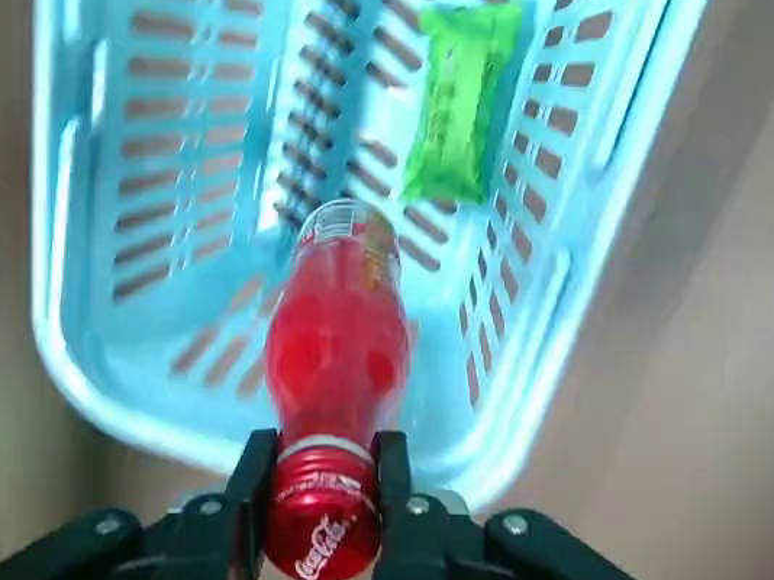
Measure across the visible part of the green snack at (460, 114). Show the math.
Physical size ≈ 11.7 cm
Edges: (452, 199), (472, 7)
Size in the image = √((472 - 452)² + (199 - 7)²) = 193 px
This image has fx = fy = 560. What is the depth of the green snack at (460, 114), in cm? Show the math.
Depth = focal length × physical size / size in the image = 560 × 11.7 / 193 = 33.9 cm
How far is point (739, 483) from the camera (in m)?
0.41
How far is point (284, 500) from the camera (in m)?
0.12
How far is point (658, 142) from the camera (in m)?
0.35
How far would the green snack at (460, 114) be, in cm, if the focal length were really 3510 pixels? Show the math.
Depth = focal length × physical size / size in the image = 3510 × 11.7 / 193 = 212.8 cm
